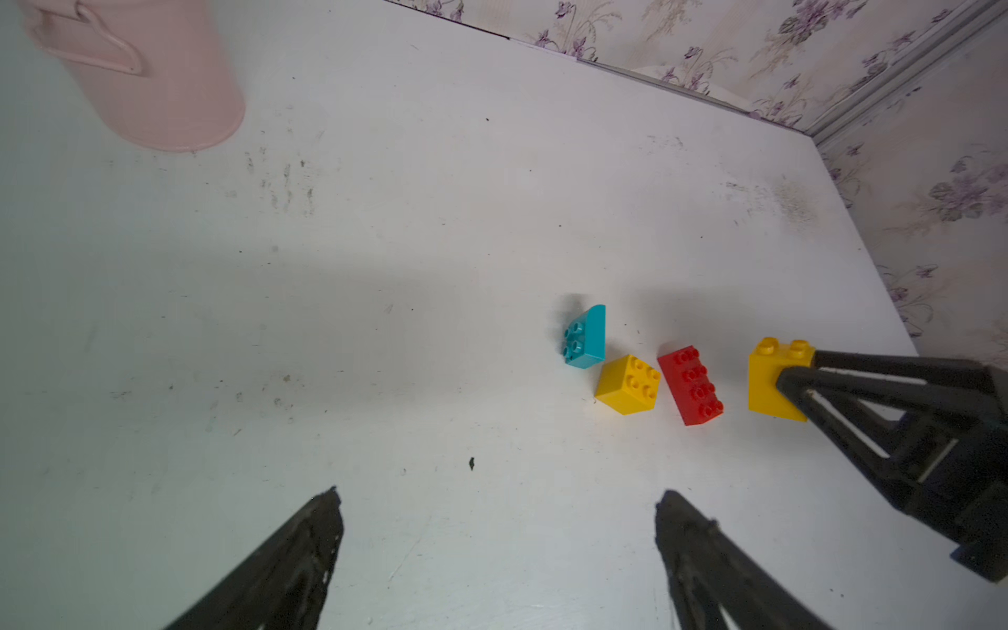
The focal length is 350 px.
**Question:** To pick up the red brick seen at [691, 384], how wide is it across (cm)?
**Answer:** In reality, the red brick seen at [691, 384] is 3.7 cm wide.

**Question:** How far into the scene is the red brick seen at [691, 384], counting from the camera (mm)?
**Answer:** The red brick seen at [691, 384] sits 332 mm from the camera.

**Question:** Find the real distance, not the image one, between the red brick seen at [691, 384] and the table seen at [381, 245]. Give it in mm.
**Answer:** The distance separating the red brick seen at [691, 384] and the table seen at [381, 245] is roughly 304 mm.

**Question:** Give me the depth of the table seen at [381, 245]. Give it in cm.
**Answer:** The depth of the table seen at [381, 245] is 29.6 cm.

